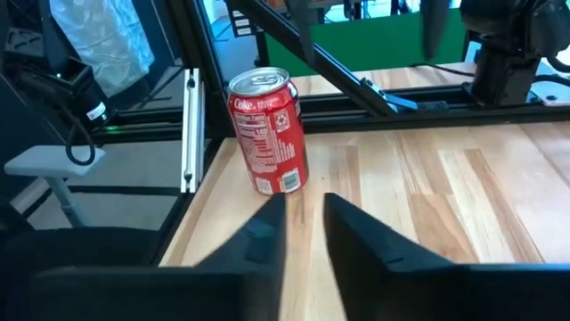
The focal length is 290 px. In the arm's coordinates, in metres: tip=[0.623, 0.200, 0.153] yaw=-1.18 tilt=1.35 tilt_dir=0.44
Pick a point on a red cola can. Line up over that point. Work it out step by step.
Red cola can: pixel (268, 129)
Spot straight below the gripper: below the image
Offset right in the image: about -0.032 m
Offset up in the image: about 0.143 m
Image right, in the arm's axes = (cos(yaw), sin(yaw)) = (cos(-1.18), sin(-1.18)) = (0.381, -0.925)
Image up, in the arm's axes = (-sin(yaw), cos(yaw)) = (0.925, 0.381)
Move = offset right * image right + offset up * image up = -0.032 * (0.381, -0.925) + 0.143 * (0.925, 0.381) = (0.120, 0.084) m
New position = tip + move = (0.623, 0.200) + (0.120, 0.084) = (0.743, 0.284) m
Length of the move = sqrt(0.120^2 + 0.084^2) = 0.146 m
Lined up already (within 0.02 m)? 0.146 >= 0.02, so no
